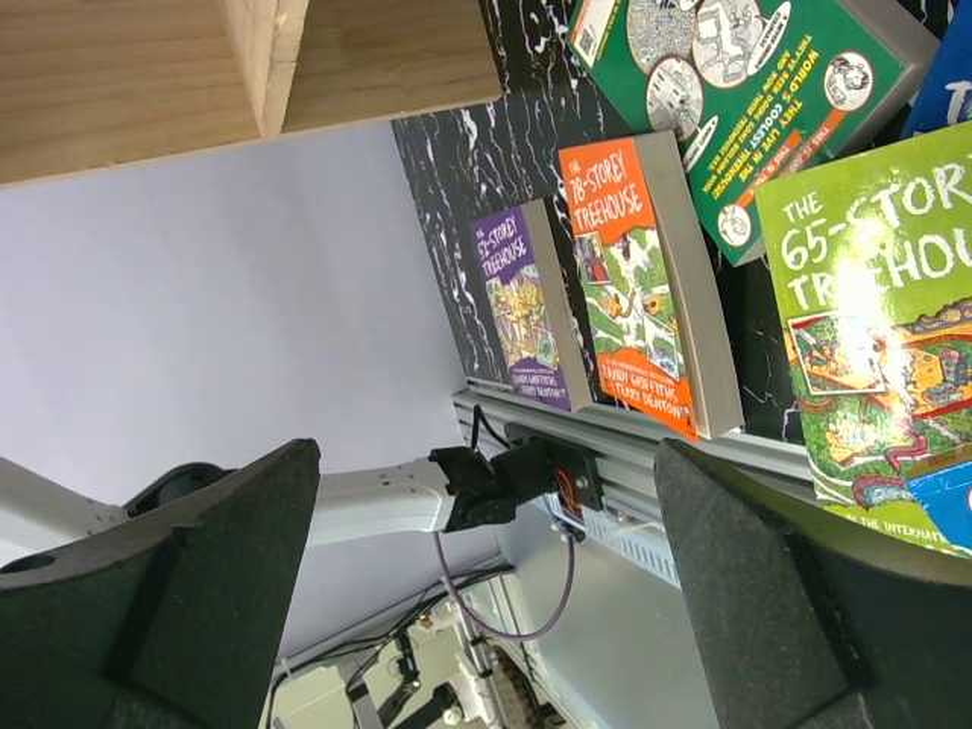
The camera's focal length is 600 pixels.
<question>If the arm must approach the purple book at <514, 239> from the side without crossing over the blue book at <943, 105> in the image, should it come from the left or right?</question>
<answer>left</answer>
<question>Suppose this photo were printed on window glass so it reads correctly from indoors. Seen from indoors, is the blue book at <943, 105> to the left or right of the purple book at <514, 239>?</question>
<answer>right</answer>
